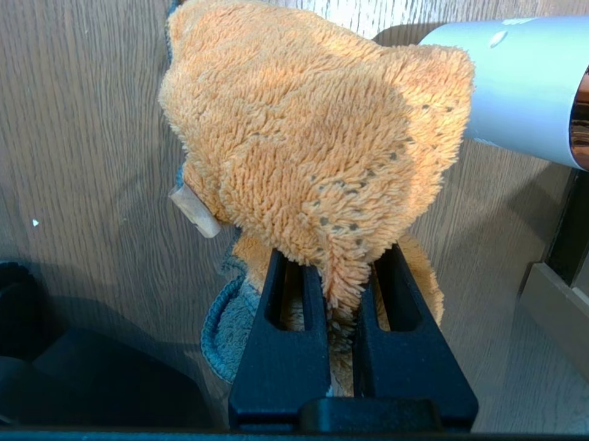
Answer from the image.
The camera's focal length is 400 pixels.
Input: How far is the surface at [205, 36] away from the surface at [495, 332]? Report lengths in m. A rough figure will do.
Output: 0.54
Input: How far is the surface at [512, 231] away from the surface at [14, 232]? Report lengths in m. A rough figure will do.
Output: 0.58
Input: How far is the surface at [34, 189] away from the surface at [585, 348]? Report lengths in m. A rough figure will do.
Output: 0.60
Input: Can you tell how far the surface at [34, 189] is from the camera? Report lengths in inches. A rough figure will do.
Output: 17
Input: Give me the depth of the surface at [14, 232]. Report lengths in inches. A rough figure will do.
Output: 17
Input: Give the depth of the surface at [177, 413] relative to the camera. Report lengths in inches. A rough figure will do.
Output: 18
